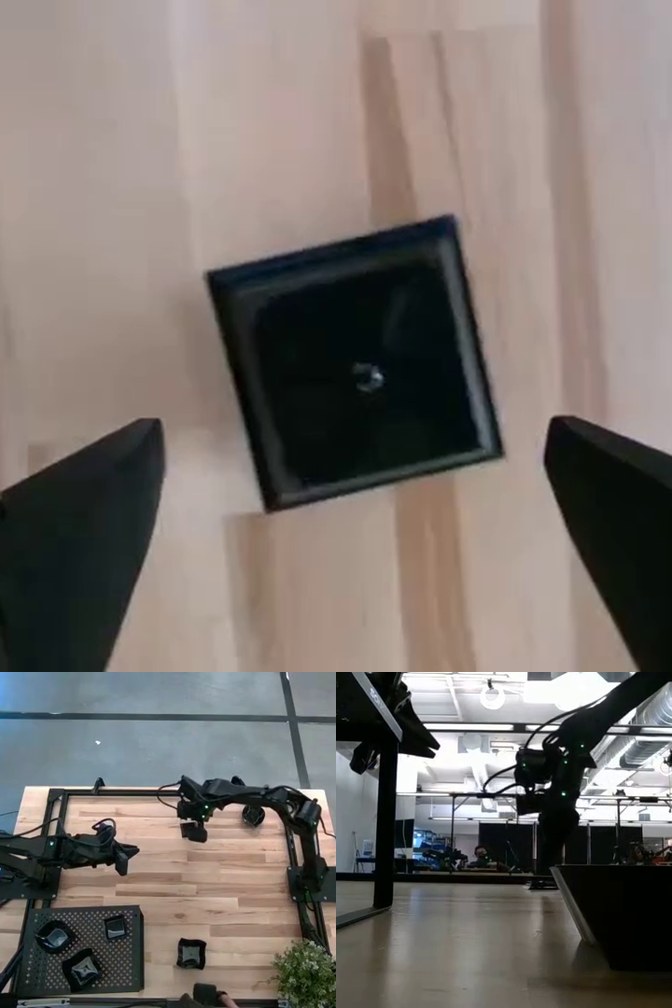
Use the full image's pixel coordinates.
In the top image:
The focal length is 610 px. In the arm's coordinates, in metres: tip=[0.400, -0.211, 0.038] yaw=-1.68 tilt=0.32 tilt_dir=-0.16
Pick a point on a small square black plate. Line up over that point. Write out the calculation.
Small square black plate: at (357, 361)
Where the gripper would land: (349, 410)
Error right in the picture ≈ 0.002 m
Error up in the picture ≈ 0.012 m
Picture right, in the arm's axes = (cos(yaw), sin(yaw)) = (cos(-1.68), sin(-1.68)) = (-0.109, -0.994)
Picture up, in the arm's axes = (-sin(yaw), cos(yaw)) = (0.994, -0.109)
Move = error right × picture right + error up × picture up = 0.002 × (-0.109, -0.994) + 0.012 × (0.994, -0.109) = (0.012, -0.003) m
Goal = tip + move = (0.400, -0.211) + (0.012, -0.003) = (0.412, -0.214) m
Length of the move = √(0.012² + (-0.003)²) = 0.012 m
Already lined up (within 0.02 m)? 0.012 < 0.02, so yes
